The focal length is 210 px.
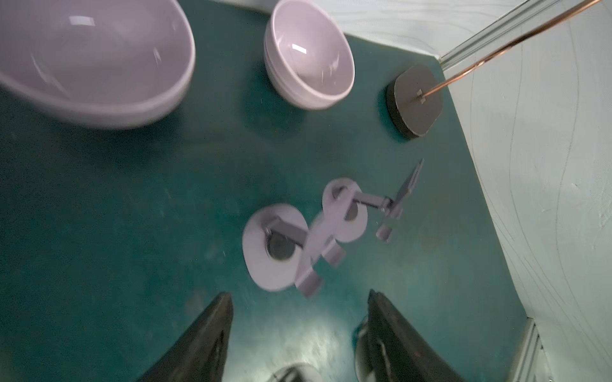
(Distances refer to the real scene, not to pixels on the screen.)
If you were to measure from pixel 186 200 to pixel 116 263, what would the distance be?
66 millimetres

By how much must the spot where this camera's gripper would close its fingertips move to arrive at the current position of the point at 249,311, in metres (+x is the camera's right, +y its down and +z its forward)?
(-0.052, 0.065, 0.114)

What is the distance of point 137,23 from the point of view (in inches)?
7.46

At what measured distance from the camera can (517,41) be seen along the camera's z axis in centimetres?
34.0

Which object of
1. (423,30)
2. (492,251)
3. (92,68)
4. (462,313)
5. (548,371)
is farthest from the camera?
(548,371)

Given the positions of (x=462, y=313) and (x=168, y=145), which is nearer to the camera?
(x=168, y=145)

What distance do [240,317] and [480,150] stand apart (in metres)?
0.734

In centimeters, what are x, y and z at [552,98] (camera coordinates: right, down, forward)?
(58.1, -18.6, 49.6)

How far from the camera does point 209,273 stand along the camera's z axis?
197mm

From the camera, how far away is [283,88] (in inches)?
9.45

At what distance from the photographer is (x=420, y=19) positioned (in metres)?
0.431

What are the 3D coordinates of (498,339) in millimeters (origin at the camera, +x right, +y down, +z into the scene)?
(427, 317, 468)

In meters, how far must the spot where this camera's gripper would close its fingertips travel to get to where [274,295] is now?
0.145

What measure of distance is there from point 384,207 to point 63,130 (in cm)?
30.0

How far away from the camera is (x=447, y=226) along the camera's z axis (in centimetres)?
44.5

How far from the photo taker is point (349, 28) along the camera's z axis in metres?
0.390

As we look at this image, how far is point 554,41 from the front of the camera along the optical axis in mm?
480

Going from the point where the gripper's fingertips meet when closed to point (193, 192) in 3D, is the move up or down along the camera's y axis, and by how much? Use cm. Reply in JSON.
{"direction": "up", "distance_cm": 4.3}

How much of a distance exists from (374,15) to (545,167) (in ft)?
1.795

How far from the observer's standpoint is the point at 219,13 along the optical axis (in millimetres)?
256

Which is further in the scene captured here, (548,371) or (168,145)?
(548,371)

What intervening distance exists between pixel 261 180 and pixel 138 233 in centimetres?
11.8

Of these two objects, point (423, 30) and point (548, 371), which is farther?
point (548, 371)

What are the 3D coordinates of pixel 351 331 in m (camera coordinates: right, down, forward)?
(0.062, 0.173, 0.269)

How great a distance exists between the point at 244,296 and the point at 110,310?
0.330 ft

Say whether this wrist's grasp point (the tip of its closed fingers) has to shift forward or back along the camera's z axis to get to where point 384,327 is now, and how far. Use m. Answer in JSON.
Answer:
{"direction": "back", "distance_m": 0.017}

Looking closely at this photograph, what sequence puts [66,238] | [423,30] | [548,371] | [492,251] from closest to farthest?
1. [66,238]
2. [423,30]
3. [492,251]
4. [548,371]
